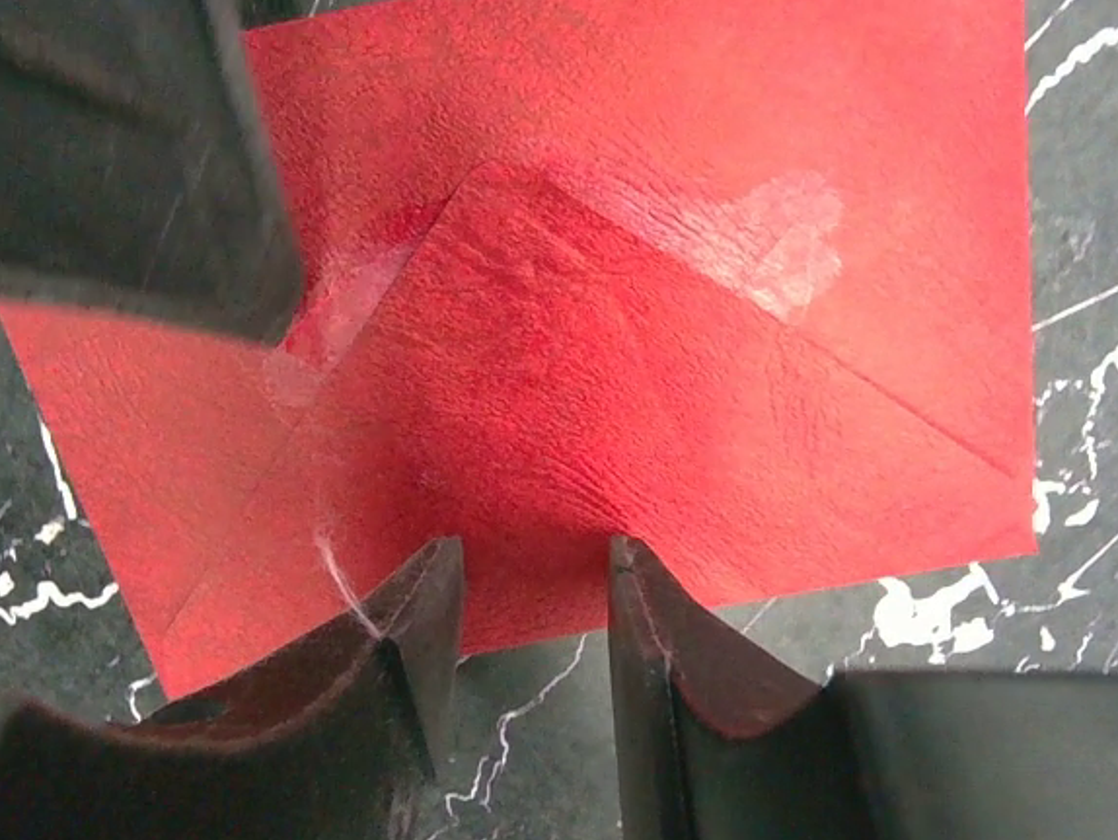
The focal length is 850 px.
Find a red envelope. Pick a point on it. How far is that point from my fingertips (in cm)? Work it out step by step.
Where the fingertips would meet: pixel (529, 555), depth ≈ 14.9 cm
Red envelope: pixel (655, 191), depth ≈ 13.2 cm
Forward = object depth - fingertip depth = 13.2 - 14.9 = -1.7 cm
Right of the fingertips ≈ 2.0 cm
Down from the fingertips ≈ -5.9 cm
Distance = √(forward² + right² + down²) = √((-1.7)² + 2.0² + (-5.9)²) = 6.5 cm
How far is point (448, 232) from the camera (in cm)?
13.2
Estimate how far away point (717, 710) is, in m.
0.071
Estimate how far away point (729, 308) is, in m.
0.138
